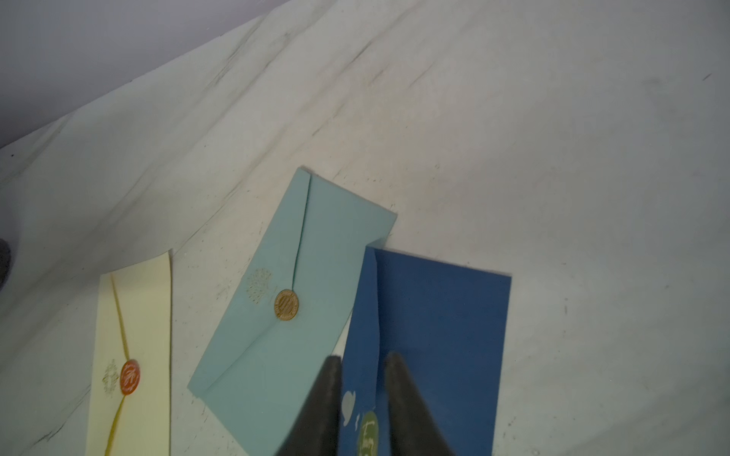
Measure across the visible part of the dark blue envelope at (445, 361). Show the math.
Physical span: about 11.1 cm
Edge pixels: (345, 350), (500, 367)
Span in the image = sqrt((500 - 345)^2 + (367 - 350)^2) = 156 px
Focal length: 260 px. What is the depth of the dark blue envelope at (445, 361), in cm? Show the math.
Distance = focal length * physical span / span in the image = 260 * 11.1 / 156 = 18.5 cm
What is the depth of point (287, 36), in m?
0.310
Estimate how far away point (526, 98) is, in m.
0.208
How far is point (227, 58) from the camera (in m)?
0.337
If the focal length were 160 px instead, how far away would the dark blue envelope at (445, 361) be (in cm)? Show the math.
Distance = focal length * physical span / span in the image = 160 * 11.1 / 156 = 11.4 cm
